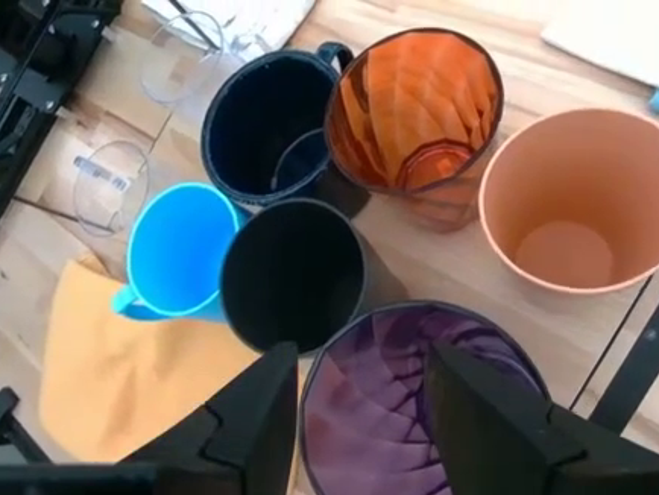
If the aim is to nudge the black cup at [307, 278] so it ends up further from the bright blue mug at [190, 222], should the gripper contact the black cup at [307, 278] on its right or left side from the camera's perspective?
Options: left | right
left

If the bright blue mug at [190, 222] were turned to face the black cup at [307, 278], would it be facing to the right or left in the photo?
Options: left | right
right

